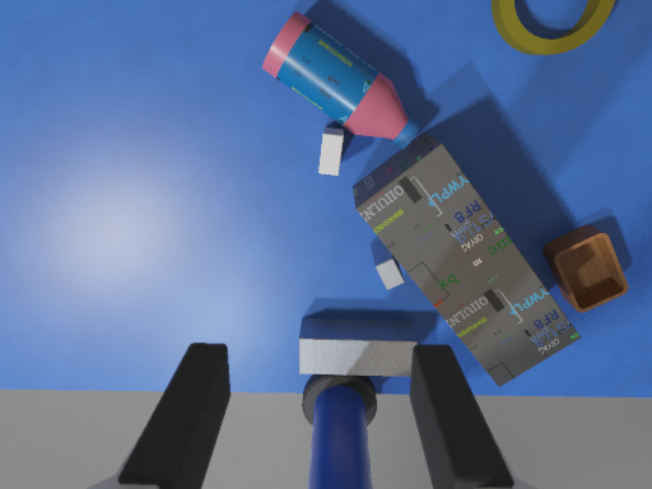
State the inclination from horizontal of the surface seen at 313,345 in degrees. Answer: roughly 3 deg
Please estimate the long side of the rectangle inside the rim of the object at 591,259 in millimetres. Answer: roughly 69 mm
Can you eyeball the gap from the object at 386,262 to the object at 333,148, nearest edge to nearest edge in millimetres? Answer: roughly 93 mm
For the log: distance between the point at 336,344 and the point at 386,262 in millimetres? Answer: roughly 113 mm
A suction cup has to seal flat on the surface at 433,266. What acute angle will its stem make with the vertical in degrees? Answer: roughly 0 deg
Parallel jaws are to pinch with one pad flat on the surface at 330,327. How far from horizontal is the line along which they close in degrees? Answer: roughly 0 deg
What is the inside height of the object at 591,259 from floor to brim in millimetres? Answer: roughly 26 mm
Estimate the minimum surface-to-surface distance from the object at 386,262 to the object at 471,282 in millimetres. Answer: roughly 5 mm
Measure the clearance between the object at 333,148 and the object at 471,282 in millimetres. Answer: roughly 27 mm
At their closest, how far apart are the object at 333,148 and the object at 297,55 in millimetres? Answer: roughly 5 mm
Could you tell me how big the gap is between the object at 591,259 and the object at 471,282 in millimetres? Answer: roughly 19 mm
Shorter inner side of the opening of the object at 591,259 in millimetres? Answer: roughly 49 mm
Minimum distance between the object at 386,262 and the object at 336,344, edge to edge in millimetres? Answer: roughly 67 mm
